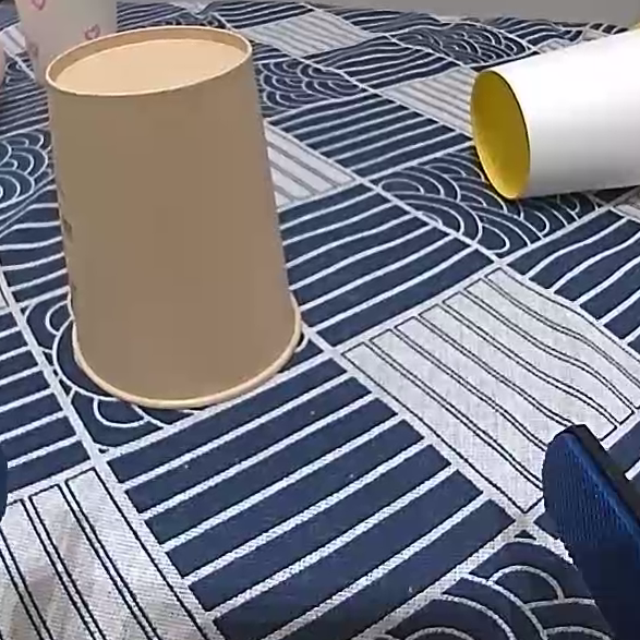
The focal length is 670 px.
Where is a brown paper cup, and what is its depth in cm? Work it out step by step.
Location: (180, 297)
Edge pixels: (135, 30), (198, 406)
Apparent span = sqrt((198 - 135)**2 + (406 - 30)**2) = 381 px
Real span ~ 10.1 cm
Distance from the camera = focal length * real span / apparent span = 670 * 10.1 / 381 = 17.8 cm
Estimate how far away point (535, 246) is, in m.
0.231
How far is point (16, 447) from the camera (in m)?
0.165
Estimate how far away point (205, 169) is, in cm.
15.0
